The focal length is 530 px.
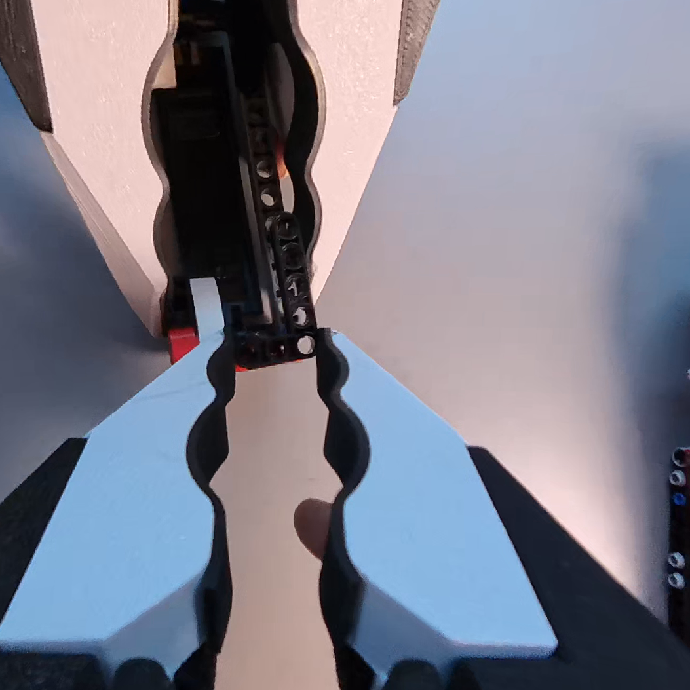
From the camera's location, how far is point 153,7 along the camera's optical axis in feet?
0.333

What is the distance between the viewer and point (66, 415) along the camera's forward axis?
0.524 ft

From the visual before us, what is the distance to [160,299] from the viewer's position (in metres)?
0.137

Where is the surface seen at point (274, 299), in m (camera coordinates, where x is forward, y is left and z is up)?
(0.151, 0.022, 0.012)

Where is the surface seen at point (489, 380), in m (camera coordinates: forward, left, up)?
(0.200, -0.050, -0.014)

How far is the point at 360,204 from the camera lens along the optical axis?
0.619 ft

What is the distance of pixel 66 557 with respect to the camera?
0.066 meters

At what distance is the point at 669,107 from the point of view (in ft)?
0.726

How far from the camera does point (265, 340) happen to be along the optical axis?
143 millimetres

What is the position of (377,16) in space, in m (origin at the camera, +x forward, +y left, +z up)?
(0.121, -0.005, 0.070)

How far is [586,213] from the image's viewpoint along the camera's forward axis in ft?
0.694

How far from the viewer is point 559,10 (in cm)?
21.0
